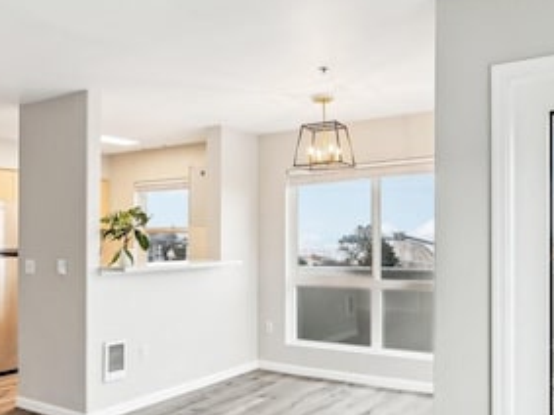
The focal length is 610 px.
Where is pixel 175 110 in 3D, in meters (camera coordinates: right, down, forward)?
(-0.89, -0.82, 5.16)

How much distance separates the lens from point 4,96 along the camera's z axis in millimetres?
4524

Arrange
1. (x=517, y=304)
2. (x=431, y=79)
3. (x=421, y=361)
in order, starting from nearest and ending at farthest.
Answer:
(x=517, y=304), (x=431, y=79), (x=421, y=361)

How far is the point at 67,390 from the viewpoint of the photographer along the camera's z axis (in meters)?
4.36

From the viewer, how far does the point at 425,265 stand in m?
5.59

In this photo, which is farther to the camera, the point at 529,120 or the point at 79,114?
the point at 79,114

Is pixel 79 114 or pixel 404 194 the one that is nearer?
pixel 79 114

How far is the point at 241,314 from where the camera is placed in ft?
19.8

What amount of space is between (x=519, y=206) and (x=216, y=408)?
9.87ft

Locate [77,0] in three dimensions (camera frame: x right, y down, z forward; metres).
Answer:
(-0.96, -0.98, 2.85)

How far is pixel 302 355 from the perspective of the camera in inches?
237

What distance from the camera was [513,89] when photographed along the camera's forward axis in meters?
2.78

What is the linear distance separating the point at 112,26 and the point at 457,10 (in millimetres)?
1705

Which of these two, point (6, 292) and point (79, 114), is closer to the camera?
point (79, 114)

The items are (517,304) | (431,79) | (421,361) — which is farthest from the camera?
(421,361)

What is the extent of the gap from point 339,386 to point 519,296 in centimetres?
315

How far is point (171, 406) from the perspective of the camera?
4.81 metres

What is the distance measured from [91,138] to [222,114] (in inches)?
52.8

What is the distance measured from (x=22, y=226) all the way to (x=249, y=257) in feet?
7.69

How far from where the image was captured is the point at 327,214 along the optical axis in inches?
240

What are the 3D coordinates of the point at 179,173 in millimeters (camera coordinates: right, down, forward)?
(-1160, -390, 6990)

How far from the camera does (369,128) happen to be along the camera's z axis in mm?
5776

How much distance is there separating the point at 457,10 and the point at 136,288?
3.10 meters
